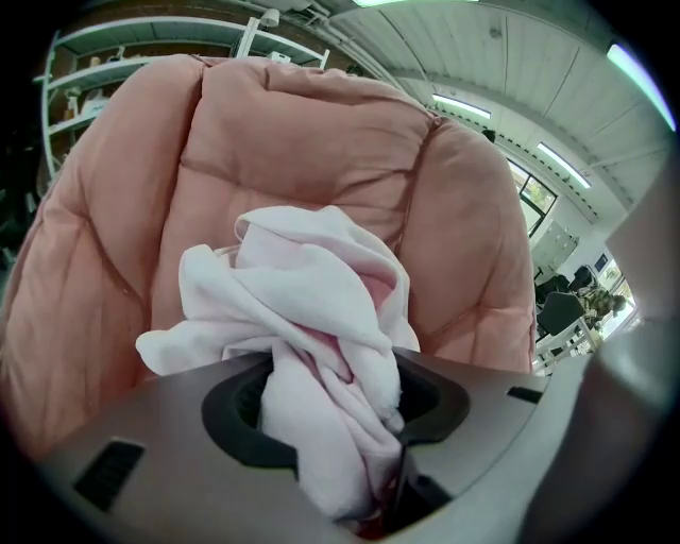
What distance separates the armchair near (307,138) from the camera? Estimated at 16.6 cm.
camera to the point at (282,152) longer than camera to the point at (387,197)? No.
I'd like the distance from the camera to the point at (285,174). Around 18.6 cm.
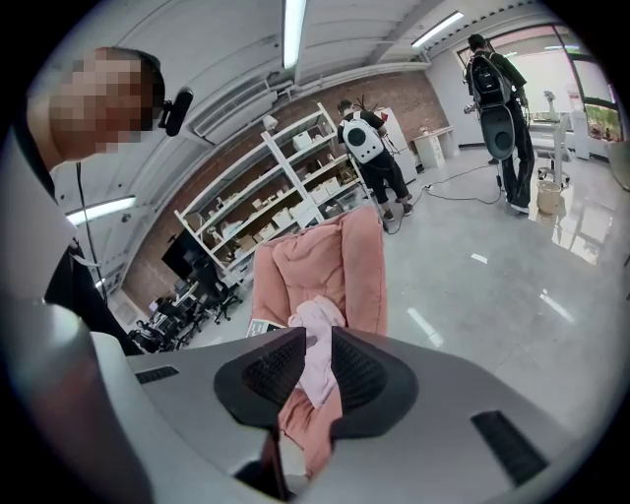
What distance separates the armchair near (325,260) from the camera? Estimated at 50.1 cm.
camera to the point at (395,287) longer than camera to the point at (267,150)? No.
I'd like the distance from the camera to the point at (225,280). Around 300.6 cm.
